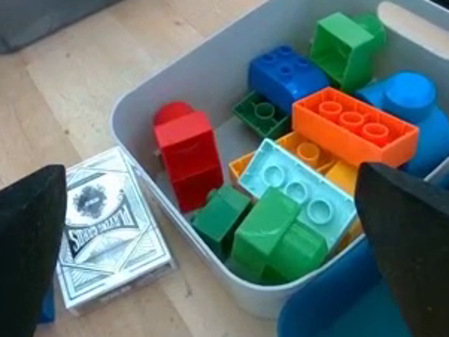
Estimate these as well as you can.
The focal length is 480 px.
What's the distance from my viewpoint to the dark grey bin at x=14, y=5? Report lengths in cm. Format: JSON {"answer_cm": 40.5}
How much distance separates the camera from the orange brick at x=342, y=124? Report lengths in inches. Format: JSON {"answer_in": 10.9}
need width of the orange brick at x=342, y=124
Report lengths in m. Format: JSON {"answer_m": 0.036}
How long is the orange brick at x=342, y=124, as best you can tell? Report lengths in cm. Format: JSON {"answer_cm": 7.0}
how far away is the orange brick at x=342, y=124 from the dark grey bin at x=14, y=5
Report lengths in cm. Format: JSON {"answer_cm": 27.8}
